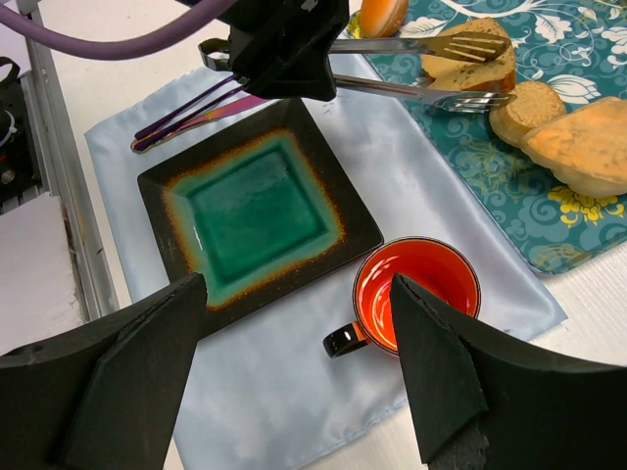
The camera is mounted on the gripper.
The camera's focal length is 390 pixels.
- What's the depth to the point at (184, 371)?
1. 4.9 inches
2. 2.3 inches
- 1
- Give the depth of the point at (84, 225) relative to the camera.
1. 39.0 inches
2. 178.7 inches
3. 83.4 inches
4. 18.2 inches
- 4
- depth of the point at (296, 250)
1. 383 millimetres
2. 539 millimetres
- 1
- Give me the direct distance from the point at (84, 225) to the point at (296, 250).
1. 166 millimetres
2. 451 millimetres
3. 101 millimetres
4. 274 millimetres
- 4
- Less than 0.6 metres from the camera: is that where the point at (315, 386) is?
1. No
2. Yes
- 2
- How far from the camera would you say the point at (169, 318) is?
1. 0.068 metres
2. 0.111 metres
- 2
